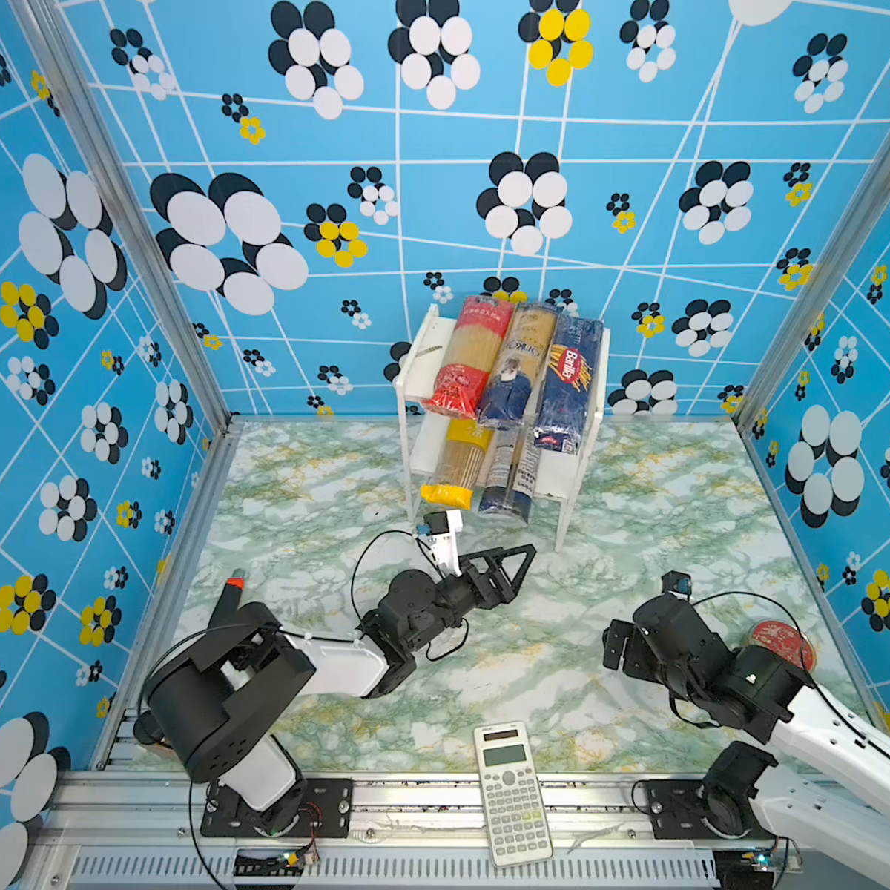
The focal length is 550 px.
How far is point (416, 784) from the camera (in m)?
0.784
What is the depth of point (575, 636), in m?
0.913
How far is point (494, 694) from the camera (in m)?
0.851
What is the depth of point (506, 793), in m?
0.751
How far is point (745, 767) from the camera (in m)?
0.658
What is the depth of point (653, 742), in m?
0.808
